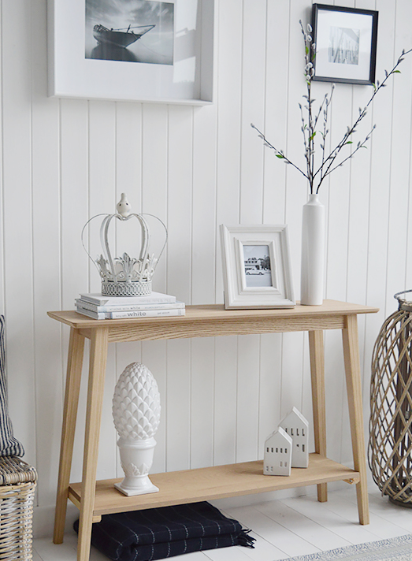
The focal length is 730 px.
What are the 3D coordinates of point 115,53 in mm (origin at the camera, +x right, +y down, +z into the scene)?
(-294, -737, 2395)

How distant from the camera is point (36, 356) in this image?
2379mm

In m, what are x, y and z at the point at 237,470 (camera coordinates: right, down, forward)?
(0.11, 0.66, 2.55)

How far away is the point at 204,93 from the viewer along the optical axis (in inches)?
99.4

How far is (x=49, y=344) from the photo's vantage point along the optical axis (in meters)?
2.39

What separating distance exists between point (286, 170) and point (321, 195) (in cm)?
18

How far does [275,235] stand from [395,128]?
81 cm

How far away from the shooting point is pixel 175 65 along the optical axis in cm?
249

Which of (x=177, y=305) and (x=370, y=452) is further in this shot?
(x=370, y=452)

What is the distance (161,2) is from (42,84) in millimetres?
489

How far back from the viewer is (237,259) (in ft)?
8.03

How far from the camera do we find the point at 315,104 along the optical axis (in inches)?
109

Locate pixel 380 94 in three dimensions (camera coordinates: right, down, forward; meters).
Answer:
(0.68, -0.72, 2.89)

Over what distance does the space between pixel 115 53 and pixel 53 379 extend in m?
1.08

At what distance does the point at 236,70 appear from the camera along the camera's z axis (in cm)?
262

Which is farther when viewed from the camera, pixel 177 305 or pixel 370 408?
pixel 370 408

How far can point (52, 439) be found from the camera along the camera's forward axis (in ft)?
7.93

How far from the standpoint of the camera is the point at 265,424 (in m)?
2.78

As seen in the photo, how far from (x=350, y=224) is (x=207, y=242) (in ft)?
2.04

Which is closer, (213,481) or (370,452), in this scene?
(213,481)

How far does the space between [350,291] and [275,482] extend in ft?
2.82
